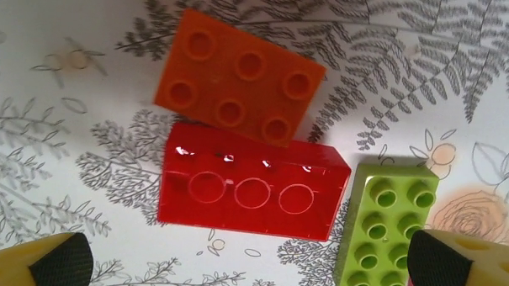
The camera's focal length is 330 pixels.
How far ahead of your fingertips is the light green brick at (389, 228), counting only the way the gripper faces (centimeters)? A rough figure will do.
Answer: 4 cm
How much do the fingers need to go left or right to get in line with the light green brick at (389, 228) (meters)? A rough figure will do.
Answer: 0.06 m to the right
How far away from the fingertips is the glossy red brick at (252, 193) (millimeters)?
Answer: 25 mm
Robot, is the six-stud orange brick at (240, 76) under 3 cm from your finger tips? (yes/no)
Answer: no
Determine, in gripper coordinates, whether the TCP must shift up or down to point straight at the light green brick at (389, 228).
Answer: down
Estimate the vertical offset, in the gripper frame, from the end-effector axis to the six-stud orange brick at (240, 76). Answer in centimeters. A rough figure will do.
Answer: 4 cm up
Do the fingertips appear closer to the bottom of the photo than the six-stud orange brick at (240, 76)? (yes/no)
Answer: yes
